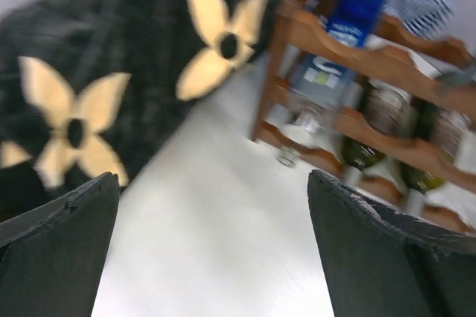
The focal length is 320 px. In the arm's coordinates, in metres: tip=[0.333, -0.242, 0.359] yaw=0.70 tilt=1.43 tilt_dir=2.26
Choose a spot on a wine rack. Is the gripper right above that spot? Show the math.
Wine rack: pixel (384, 64)
Spot straight below the gripper: (212, 284)
Error right in the image ≈ 0.171 m
Error up in the image ≈ 0.164 m
Image right, in the arm's axes = (cos(yaw), sin(yaw)) = (cos(0.70), sin(0.70)) = (0.765, 0.644)
Image up, in the arm's axes = (-sin(yaw), cos(yaw)) = (-0.644, 0.765)
Move = error right × image right + error up × image up = 0.171 × (0.765, 0.644) + 0.164 × (-0.644, 0.765) = (0.025, 0.236) m
Target = tip + move = (0.333, -0.242) + (0.025, 0.236) = (0.358, -0.006) m
Length of the move = √(0.025² + 0.236²) = 0.237 m
Lined up (within 0.02 m)? 0.237 ≥ 0.02, so no
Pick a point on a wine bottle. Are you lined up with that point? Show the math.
Wine bottle: pixel (382, 105)
Spot straight below the gripper: (212, 284)
Error right in the image ≈ 0.265 m
Error up in the image ≈ 0.240 m
Image right, in the arm's axes = (cos(yaw), sin(yaw)) = (cos(0.70), sin(0.70)) = (0.765, 0.644)
Image up, in the arm's axes = (-sin(yaw), cos(yaw)) = (-0.644, 0.765)
Move = error right × image right + error up × image up = 0.265 × (0.765, 0.644) + 0.240 × (-0.644, 0.765) = (0.048, 0.354) m
Target = tip + move = (0.333, -0.242) + (0.048, 0.354) = (0.381, 0.112) m
Length of the move = √(0.048² + 0.354²) = 0.357 m
Lined up (within 0.02 m)? 0.357 ≥ 0.02, so no
